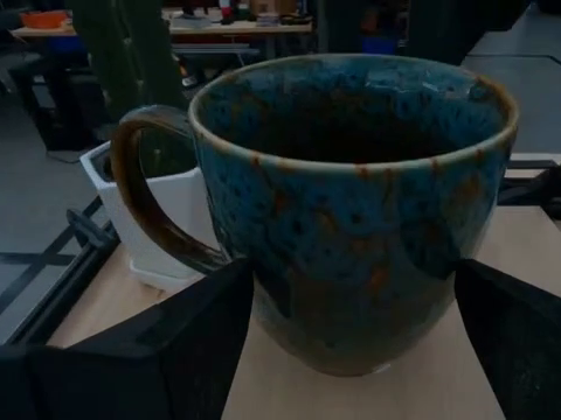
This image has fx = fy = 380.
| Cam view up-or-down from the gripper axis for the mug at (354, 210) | Up |
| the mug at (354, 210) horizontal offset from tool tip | Left by 0.004 meters |
